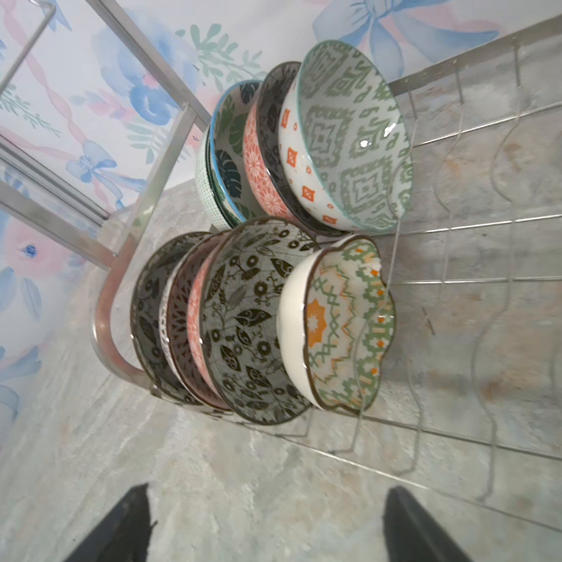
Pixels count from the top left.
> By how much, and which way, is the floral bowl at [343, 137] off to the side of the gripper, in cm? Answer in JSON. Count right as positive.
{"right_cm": 6.5}
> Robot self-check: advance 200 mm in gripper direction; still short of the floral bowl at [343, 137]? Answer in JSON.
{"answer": true}
